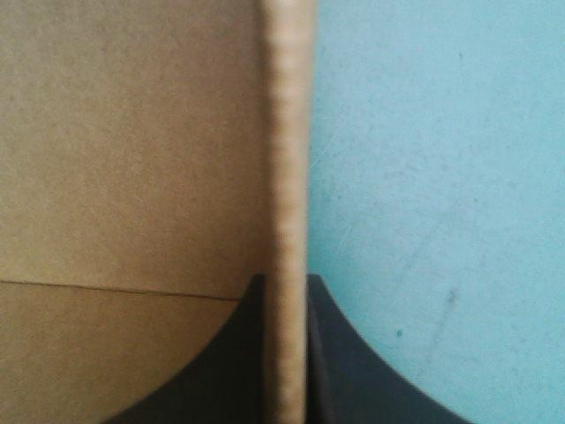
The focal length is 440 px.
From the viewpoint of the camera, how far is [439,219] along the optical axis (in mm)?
269

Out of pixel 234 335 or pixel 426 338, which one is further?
pixel 426 338

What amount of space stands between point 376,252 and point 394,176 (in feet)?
0.159

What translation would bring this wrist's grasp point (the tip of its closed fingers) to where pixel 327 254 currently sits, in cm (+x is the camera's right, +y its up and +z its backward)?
(2.7, -0.7, -14.8)

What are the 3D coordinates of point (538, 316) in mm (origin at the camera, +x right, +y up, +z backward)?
(153, -74, -261)

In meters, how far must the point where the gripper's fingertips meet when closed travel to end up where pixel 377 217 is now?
0.161

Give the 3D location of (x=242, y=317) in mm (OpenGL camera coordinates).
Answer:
(-8, -27, -94)

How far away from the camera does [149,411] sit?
6.2 centimetres

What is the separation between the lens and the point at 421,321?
0.869ft

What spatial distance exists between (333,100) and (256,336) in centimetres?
21.3

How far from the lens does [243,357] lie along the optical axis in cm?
7.9

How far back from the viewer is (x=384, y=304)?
26.7cm

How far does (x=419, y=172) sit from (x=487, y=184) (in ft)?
0.134

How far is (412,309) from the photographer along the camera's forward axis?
266mm

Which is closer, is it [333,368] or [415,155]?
[333,368]

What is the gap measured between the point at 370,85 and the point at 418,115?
0.116 feet

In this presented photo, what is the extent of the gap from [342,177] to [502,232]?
0.334 ft

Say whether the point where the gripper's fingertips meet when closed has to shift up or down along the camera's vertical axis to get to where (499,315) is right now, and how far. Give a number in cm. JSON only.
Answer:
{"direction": "down", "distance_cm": 4.2}

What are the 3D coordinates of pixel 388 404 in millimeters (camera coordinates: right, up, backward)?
(16, -31, -65)

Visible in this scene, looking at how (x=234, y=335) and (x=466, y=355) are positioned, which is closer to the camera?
(x=234, y=335)

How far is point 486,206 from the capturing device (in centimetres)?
26.8

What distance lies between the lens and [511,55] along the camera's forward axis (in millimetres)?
274

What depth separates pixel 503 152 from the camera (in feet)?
0.885

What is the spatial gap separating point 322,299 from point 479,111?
0.218m

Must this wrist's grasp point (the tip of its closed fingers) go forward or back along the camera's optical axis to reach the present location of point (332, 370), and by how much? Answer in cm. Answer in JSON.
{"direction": "back", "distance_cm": 4.7}
